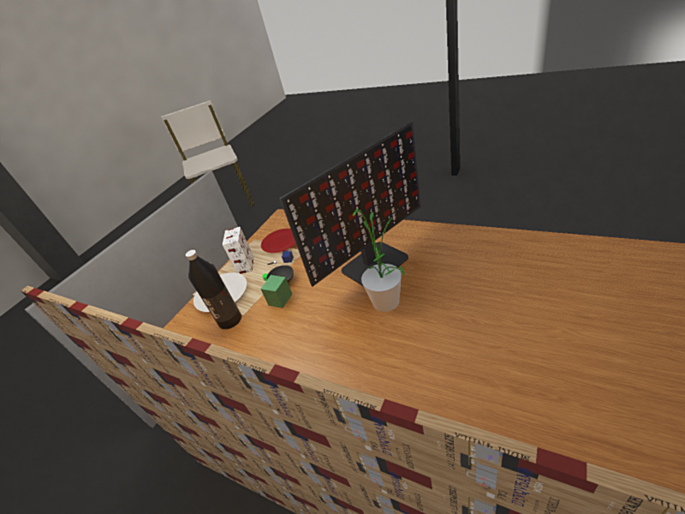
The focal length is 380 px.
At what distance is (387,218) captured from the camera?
1.358 metres

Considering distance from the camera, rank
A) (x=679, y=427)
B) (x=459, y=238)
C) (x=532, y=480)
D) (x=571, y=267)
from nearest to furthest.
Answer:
(x=532, y=480), (x=679, y=427), (x=571, y=267), (x=459, y=238)

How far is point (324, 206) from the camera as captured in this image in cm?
114.5

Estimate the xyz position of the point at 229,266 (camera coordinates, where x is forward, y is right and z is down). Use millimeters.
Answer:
(1603, -483, 42)

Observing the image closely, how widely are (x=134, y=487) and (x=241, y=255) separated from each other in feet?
3.662

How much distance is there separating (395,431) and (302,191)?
705mm

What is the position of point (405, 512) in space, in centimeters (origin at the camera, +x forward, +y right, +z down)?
(80.0, 13.4, 54.3)

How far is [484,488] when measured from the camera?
1.809 feet

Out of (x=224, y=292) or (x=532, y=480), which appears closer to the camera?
(x=532, y=480)

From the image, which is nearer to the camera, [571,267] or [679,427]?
[679,427]

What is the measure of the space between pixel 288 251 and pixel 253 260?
16.8cm

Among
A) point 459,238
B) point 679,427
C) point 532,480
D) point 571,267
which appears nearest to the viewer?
point 532,480

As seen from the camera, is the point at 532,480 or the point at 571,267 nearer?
the point at 532,480

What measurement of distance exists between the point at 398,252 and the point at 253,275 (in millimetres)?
589

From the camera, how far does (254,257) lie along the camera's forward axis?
1.617 metres

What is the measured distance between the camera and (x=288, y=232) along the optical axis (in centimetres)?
169.3

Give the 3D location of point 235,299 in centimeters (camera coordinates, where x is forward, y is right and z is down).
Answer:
(140.3, -39.7, 15.8)

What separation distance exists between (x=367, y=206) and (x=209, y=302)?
0.613 metres

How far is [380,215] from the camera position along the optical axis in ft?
4.358

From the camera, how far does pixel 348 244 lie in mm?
1277

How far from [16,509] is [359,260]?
1863 mm

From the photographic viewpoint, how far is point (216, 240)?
80.10 inches

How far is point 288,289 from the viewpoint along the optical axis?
1.357 m
